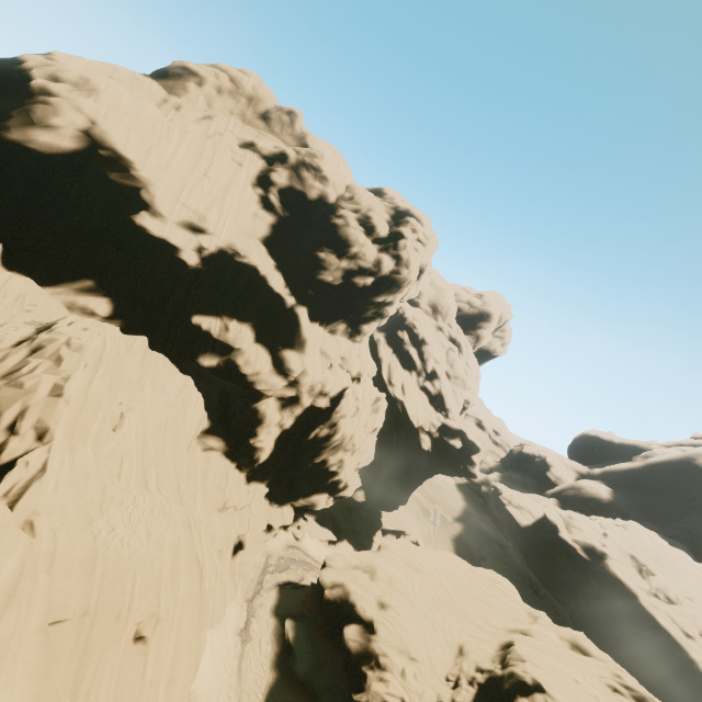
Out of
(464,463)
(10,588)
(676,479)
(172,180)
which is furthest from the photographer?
(676,479)

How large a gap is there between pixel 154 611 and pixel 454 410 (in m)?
48.5

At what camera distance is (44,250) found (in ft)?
83.0

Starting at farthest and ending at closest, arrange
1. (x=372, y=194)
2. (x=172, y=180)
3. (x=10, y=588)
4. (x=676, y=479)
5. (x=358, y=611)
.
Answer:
(x=676, y=479)
(x=372, y=194)
(x=172, y=180)
(x=358, y=611)
(x=10, y=588)

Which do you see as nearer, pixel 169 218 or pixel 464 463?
pixel 169 218

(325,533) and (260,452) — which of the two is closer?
(260,452)

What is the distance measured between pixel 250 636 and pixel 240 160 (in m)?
39.3

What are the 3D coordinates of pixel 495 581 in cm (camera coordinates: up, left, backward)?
(-2048, -1280, -3114)

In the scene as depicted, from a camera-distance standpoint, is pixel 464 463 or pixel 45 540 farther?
pixel 464 463

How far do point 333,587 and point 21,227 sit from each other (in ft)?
114

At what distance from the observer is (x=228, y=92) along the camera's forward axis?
36031 mm

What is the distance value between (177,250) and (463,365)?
48797 millimetres

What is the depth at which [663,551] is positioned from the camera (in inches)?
2149

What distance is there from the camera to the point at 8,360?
53.0ft

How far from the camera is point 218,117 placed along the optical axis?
33.6 metres

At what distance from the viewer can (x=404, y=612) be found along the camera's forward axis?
23938 millimetres

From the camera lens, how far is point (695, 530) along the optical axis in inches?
2452

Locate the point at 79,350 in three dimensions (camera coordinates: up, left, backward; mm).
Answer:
(27, 13451, -17391)

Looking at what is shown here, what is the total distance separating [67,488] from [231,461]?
16.0m

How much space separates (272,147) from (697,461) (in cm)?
9501

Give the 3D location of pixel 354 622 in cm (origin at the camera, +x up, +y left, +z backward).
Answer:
(-1851, -26, -2394)

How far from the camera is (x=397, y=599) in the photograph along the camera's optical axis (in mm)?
25078

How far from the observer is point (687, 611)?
1660 inches
